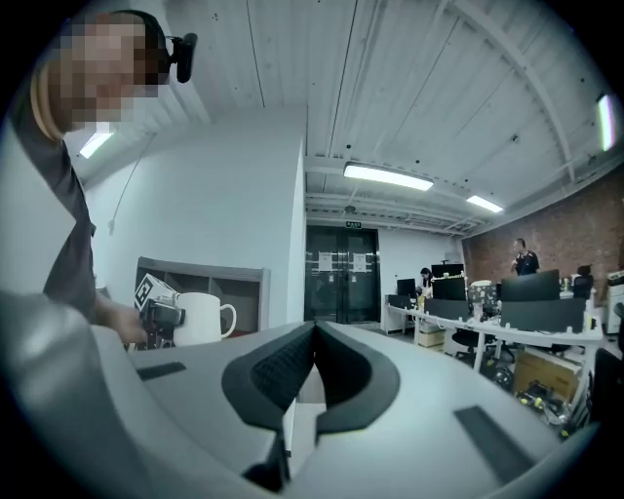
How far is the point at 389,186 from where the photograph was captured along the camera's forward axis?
2337 mm

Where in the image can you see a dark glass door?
[341,274]

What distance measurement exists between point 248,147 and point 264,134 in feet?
0.615

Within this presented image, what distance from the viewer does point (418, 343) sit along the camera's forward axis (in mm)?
1954

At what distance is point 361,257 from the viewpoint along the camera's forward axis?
373.2 centimetres

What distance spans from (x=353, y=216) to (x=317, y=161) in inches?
76.49

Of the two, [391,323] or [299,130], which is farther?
[391,323]

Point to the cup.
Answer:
[201, 319]

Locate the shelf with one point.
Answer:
(201, 278)

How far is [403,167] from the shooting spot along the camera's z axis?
6.036 ft

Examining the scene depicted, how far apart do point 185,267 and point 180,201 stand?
541 millimetres

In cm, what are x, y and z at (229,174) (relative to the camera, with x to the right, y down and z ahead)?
(-59.8, -54.3, 90.3)

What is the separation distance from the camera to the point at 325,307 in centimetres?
344.4

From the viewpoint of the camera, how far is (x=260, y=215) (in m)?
0.839

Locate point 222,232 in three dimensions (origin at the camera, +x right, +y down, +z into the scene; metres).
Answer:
(-0.550, -0.112, 0.810)

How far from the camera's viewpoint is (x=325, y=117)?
1.263m

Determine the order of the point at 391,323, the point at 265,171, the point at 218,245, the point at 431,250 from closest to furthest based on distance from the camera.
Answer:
the point at 218,245
the point at 265,171
the point at 391,323
the point at 431,250

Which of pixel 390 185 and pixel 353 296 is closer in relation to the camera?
pixel 390 185

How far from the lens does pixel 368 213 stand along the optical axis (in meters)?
3.485

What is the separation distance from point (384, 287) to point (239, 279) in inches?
143.52
